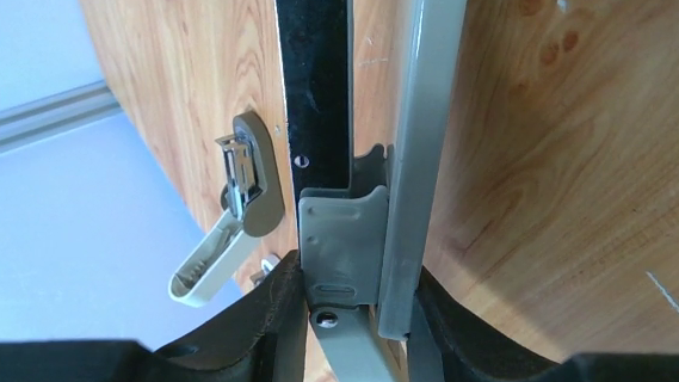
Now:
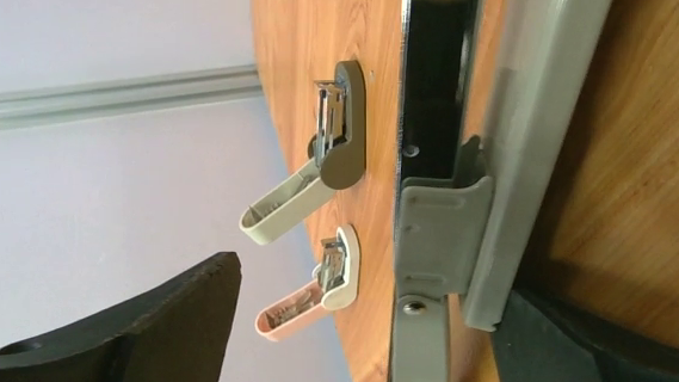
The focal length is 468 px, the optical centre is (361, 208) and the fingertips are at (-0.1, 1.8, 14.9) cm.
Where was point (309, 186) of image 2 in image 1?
[234, 241]
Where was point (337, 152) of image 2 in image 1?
[255, 203]
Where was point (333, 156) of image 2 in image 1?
[253, 209]
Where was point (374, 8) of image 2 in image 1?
[269, 69]
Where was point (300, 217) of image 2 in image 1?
[230, 273]
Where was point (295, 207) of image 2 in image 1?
[225, 265]
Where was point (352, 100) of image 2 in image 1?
[261, 155]
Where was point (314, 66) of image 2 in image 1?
[195, 102]
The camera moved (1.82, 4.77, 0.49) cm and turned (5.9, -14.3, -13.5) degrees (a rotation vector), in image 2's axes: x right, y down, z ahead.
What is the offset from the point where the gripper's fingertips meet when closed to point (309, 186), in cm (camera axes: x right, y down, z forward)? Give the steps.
Match in image 1: (234, 241)
Lens distortion: small
Without the rotation = (234, 241) rotated by (-5.9, 14.3, 13.5) degrees = (343, 271)
Shift in y = 271 − 186 = 85 px
Pixels from centre = 271 − 208 = 63 px
Depth = (focal length × move down − pixels from centre × move ahead) / shift = (468 × 4.77 − 63 × 0.49) / 85 = (2232.36 − 30.87) / 85 = 2201.49 / 85 = 25.9 cm
Right of the camera = (x − centre x) × depth / focal length = (309 − 361) × 25.9 / 468 = -2.9 cm
Down from the camera = (y − centre y) × depth / focal length = (186 − 208) × 25.9 / 468 = -1.2 cm
From the fingertips = (right, down, depth) − fingertips = (-2.9, -1.2, 25.9) − (-0.1, 1.8, 14.9) = (-2.8, -3.0, 11.0) cm
If I closed now, would that point be between the fingertips? no
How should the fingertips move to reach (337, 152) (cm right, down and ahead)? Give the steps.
Match in image 1: (255, 203)
Lens distortion: small
Without the rotation = (255, 203) rotated by (-5.9, 14.3, 13.5) degrees = (371, 240)
Shift in y = 240 − 152 = 88 px
Pixels from centre = 240 − 208 = 32 px
Depth = (focal length × move down − pixels from centre × move ahead) / shift = (468 × 4.77 − 32 × 0.49) / 88 = (2232.36 − 15.68) / 88 = 2216.68 / 88 = 25.2 cm
Right of the camera = (x − centre x) × depth / focal length = (337 − 361) × 25.2 / 468 = -1.3 cm
Down from the camera = (y − centre y) × depth / focal length = (152 − 208) × 25.2 / 468 = -3.0 cm
From the fingertips = (right, down, depth) − fingertips = (-1.3, -3.0, 25.2) − (-0.1, 1.8, 14.9) = (-1.2, -4.8, 10.3) cm
If I closed now, would that point be between the fingertips? no
